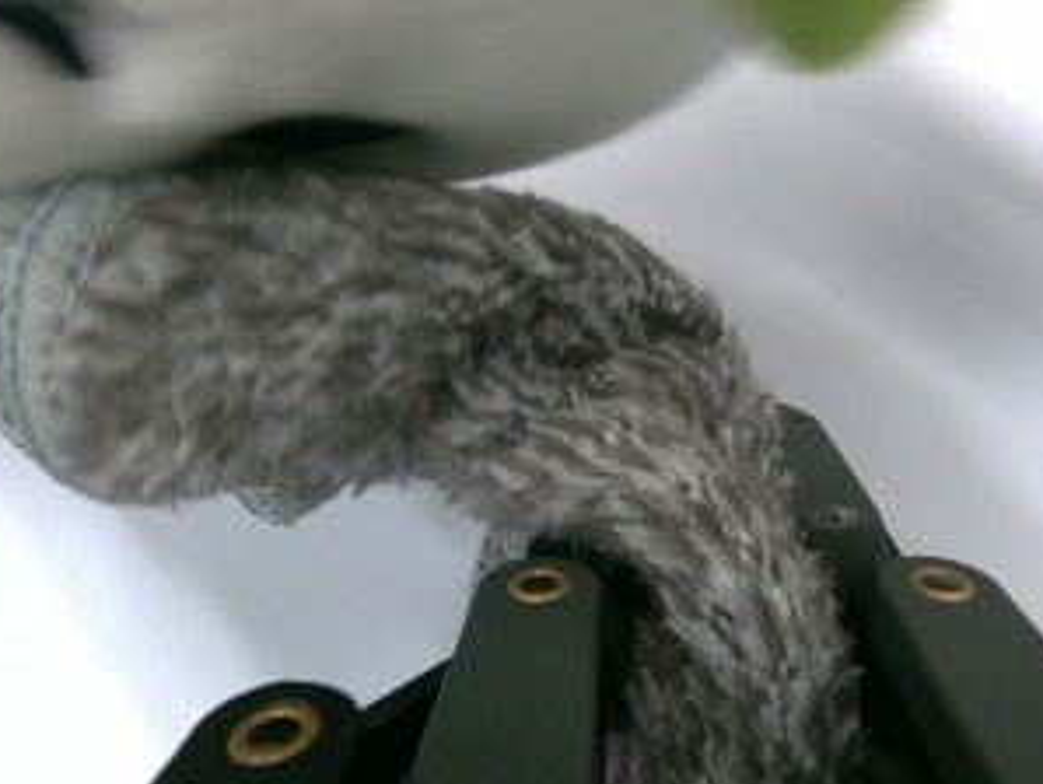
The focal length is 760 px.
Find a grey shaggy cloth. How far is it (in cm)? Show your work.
Position in the image: (302, 334)
Endpoints: (72, 183), (855, 687)
Size in the image = sqrt((855 - 72)^2 + (687 - 183)^2) = 931 px
Actual size: about 8.9 cm
Distance = focal length * actual size / size in the image = 760 * 8.9 / 931 = 7.3 cm
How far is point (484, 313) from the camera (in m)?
0.084
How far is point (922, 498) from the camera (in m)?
0.142
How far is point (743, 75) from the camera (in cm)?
19.4
